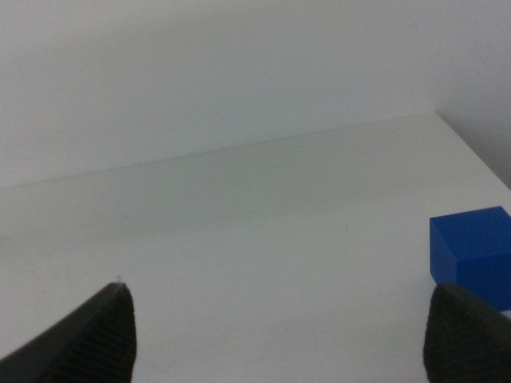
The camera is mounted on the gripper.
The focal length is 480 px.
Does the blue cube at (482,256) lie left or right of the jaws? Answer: right
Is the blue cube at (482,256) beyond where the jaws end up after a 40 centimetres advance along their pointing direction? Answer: nope
